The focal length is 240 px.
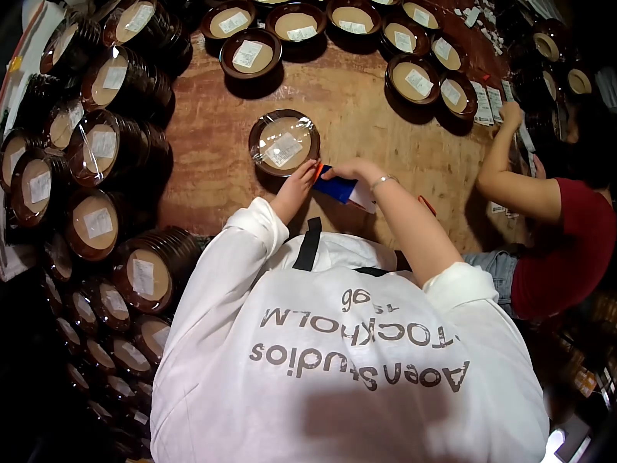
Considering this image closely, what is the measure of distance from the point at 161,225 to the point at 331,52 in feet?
2.123

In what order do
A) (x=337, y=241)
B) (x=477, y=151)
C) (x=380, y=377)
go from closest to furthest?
(x=380, y=377), (x=337, y=241), (x=477, y=151)

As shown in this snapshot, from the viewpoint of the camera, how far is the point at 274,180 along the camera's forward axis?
54.3 centimetres

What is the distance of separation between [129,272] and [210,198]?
10.42 inches

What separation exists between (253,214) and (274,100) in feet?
1.073

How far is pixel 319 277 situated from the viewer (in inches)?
12.23

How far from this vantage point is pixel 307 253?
0.429m

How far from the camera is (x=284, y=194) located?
0.433 m

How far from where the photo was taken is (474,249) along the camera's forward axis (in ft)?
2.043

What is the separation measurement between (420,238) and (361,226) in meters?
0.317

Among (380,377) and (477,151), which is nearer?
(380,377)

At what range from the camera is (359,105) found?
1.724 feet

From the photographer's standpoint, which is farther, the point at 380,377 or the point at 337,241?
the point at 337,241

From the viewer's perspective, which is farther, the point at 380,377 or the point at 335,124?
the point at 335,124

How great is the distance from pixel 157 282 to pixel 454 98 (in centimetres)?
85.4

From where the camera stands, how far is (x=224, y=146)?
20.55 inches

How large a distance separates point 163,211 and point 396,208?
1.808 ft

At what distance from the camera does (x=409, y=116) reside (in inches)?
20.96

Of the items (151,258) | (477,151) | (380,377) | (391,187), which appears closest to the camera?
(380,377)

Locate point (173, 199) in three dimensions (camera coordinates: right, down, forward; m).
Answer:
(-0.343, -0.083, 0.531)

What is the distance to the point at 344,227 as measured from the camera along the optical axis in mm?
583

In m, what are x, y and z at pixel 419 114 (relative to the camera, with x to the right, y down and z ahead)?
(0.296, -0.308, 0.523)

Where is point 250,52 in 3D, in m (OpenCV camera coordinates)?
(-0.134, -0.427, 0.434)
